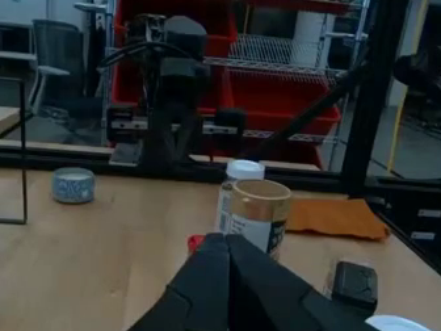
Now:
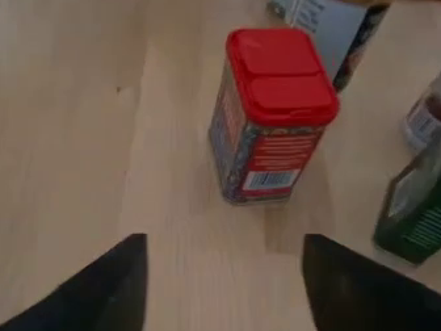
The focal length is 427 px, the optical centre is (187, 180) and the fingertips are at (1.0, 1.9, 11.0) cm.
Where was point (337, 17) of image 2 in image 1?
[254, 229]
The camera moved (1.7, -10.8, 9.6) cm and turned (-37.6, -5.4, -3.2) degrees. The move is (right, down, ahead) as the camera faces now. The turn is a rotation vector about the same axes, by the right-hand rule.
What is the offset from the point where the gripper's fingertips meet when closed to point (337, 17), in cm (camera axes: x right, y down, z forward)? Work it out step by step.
Match in image 1: (254, 229)
Lens distortion: small
Corrected for the turn = (254, 229) rotated by (37.6, 5.4, 3.2) degrees = (317, -73)
Parallax in y = -73 - 17 = -90 px
Pixels from centre = -73 - 180 = -253 px
Depth = (focal length * move down - pixels from centre * move ahead) / parallax = (427 * (-10.8) - (-253) * 9.6) / (-90) = (-4611.6 - (-2428.8)) / (-90) = -2182.8 / (-90) = 24.3 cm
Right of the camera = (x - centre x) * depth / focal length = (337 - 187) * 24.3 / 427 = 8.5 cm
Down from the camera = (y - centre y) * depth / focal length = (17 - 180) * 24.3 / 427 = -9.3 cm
Offset = (right, down, depth) - fingertips = (8.5, -9.3, 24.3) - (1.0, 1.9, 11.0) = (7.5, -11.2, 13.3) cm
Between the fingers? no
